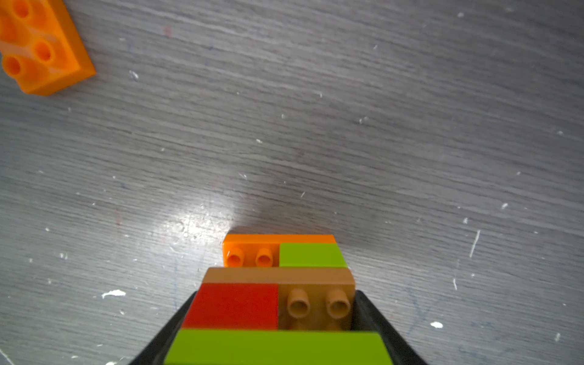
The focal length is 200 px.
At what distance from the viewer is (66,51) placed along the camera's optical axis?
9.1 centimetres

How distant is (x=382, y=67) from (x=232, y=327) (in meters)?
0.116

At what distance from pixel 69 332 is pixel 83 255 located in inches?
2.46

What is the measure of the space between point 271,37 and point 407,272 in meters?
0.141

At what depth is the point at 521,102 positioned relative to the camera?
9.8 centimetres

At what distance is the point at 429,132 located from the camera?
10.3cm

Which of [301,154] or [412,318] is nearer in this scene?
[301,154]

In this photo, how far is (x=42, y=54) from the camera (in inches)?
3.50

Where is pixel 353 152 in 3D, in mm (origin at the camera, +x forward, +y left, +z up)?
(107, -36, 15)

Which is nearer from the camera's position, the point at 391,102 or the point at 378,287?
the point at 391,102

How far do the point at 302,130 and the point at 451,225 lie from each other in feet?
0.319

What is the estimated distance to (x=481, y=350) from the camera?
0.134 metres

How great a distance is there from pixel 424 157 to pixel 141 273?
6.94 inches

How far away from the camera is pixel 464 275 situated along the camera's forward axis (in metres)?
0.121

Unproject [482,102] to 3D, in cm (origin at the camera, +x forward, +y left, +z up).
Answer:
(9.9, -9.7, 3.6)

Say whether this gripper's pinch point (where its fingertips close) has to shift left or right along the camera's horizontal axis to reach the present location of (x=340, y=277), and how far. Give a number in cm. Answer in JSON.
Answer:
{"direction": "right", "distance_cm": 2.2}

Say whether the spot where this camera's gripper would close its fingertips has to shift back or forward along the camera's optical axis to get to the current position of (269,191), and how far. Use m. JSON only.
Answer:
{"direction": "forward", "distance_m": 0.018}

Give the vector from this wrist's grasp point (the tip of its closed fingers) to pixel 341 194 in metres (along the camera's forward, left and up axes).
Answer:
(0.017, -0.031, 0.045)

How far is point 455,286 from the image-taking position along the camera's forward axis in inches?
4.86

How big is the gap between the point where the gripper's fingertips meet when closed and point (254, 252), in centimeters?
2.6

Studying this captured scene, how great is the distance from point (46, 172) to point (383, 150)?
0.185 metres

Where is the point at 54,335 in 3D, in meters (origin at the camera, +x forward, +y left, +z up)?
(0.143, 0.160, -0.099)

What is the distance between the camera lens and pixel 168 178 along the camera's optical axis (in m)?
0.113

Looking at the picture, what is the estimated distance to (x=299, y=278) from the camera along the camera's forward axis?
0.262 feet

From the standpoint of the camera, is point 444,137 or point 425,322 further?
point 425,322
